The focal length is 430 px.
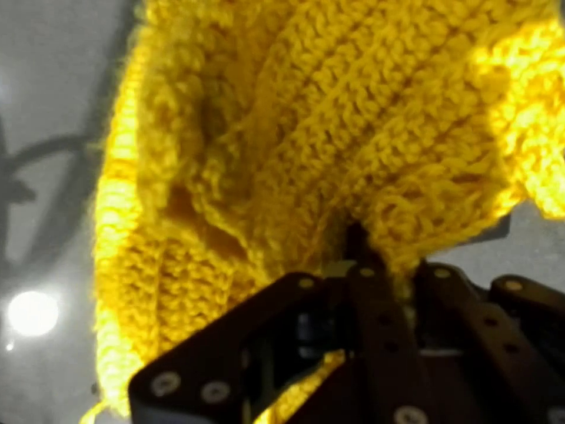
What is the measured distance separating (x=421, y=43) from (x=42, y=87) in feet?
0.480

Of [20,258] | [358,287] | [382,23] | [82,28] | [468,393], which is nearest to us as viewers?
[468,393]

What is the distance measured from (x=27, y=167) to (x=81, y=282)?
5.3cm

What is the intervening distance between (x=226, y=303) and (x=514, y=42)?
131 mm

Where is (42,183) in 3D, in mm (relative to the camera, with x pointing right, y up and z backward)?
(-100, 12, -186)

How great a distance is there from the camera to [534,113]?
0.129 m

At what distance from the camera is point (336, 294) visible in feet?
0.408

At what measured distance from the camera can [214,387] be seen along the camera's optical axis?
85mm

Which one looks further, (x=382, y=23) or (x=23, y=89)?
(x=23, y=89)

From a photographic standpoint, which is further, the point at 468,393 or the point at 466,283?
the point at 466,283

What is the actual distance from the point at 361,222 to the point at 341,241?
0.036 feet

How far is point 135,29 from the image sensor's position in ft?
0.562

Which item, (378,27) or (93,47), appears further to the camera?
(93,47)

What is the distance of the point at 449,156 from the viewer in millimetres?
135

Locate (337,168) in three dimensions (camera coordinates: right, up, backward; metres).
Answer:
(0.019, 0.015, -0.149)

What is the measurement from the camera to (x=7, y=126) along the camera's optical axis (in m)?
0.182

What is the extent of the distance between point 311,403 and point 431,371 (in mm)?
25

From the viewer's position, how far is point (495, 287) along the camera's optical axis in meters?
0.121

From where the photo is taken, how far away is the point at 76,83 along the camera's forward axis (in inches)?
6.97

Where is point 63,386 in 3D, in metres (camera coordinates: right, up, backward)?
(-0.102, -0.082, -0.209)

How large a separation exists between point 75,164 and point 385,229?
13.0 centimetres

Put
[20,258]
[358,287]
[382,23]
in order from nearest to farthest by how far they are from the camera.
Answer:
[358,287] → [382,23] → [20,258]

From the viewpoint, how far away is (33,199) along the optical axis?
18.8cm
